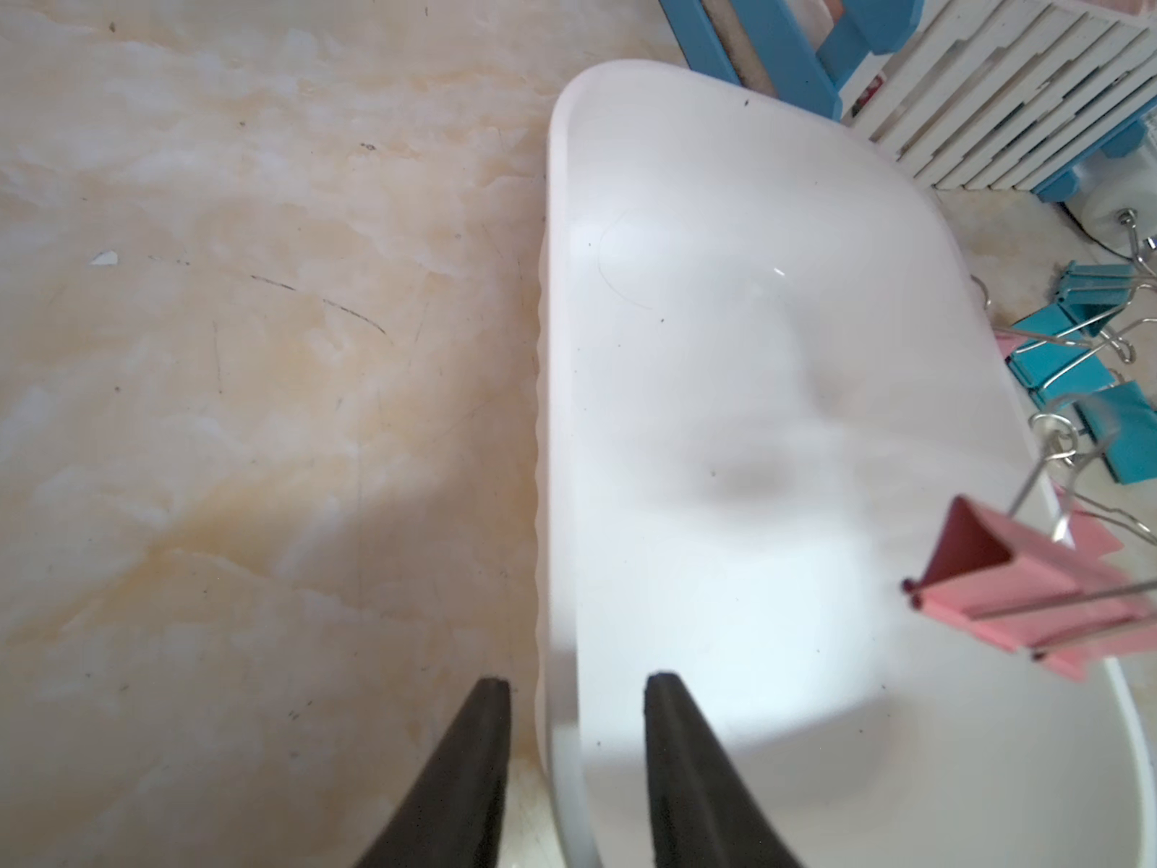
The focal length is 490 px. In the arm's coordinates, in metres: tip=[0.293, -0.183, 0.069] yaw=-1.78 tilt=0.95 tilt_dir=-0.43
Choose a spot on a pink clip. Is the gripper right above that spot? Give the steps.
Pink clip: at (996, 568)
Spot straight below the gripper: (569, 703)
Offset right in the image ≈ 0.086 m
Offset up in the image ≈ 0.024 m
Image right, in the arm's axes = (cos(yaw), sin(yaw)) = (cos(-1.78), sin(-1.78)) = (-0.208, -0.978)
Image up, in the arm's axes = (-sin(yaw), cos(yaw)) = (0.978, -0.208)
Move = offset right * image right + offset up * image up = 0.086 * (-0.208, -0.978) + 0.024 * (0.978, -0.208) = (0.006, -0.089) m
Target = tip + move = (0.293, -0.183) + (0.006, -0.089) = (0.299, -0.272) m
Length of the move = sqrt(0.006^2 + (-0.089)^2) = 0.089 m
Lined up (within 0.02 m)? 0.089 >= 0.02, so no
